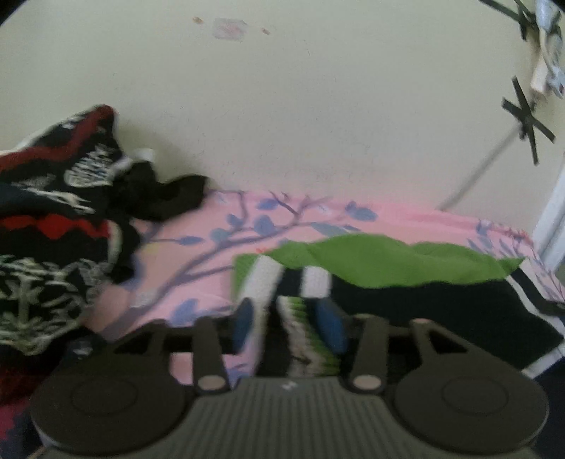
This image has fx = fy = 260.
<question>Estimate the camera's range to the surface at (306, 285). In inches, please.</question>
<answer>~7.1 inches.</answer>
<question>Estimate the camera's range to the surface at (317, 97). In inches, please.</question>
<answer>~10.8 inches.</answer>
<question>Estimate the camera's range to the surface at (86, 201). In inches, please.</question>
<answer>~6.7 inches.</answer>
